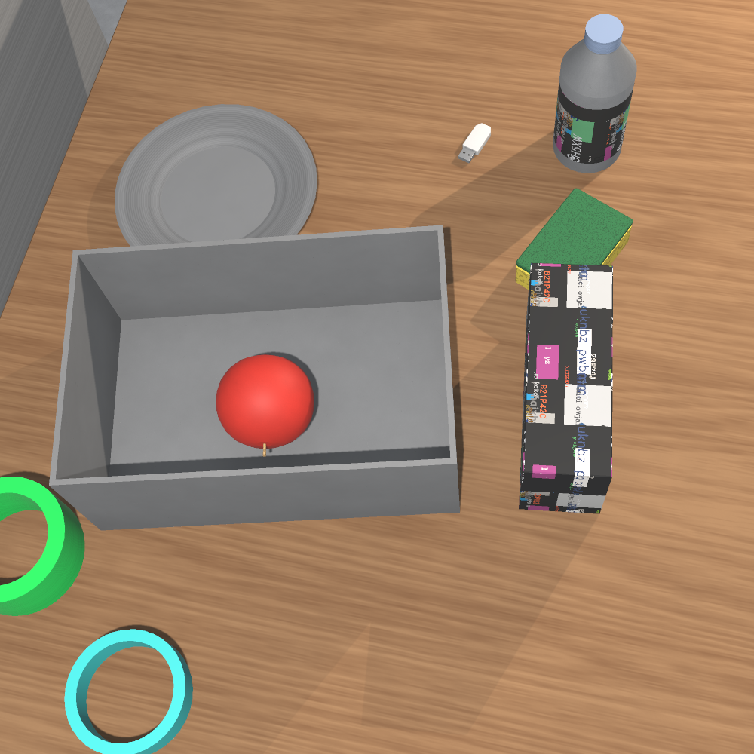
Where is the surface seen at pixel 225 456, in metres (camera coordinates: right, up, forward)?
(-0.129, -0.068, 0.924)

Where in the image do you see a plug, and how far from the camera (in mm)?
(475, 142), 1027 mm

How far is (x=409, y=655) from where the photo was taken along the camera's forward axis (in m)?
0.847

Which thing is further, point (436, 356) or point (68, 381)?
point (436, 356)

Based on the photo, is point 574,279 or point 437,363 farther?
point 437,363

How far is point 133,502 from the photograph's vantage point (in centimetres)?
84.4

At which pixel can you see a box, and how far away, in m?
[568,389], 0.824 m

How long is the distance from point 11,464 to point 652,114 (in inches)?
26.28

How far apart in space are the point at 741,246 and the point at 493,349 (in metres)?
0.241

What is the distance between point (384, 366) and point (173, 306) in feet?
0.641

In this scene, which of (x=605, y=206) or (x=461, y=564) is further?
(x=605, y=206)

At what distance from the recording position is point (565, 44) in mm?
1073

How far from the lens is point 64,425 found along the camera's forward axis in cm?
82.8

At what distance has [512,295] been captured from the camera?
0.966 m

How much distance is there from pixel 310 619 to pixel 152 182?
0.447m

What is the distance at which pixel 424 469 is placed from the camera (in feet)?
2.591

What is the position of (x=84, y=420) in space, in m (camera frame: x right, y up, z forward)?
(-0.234, -0.035, 0.874)

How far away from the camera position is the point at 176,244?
34.50 inches

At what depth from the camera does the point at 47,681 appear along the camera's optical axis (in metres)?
0.863
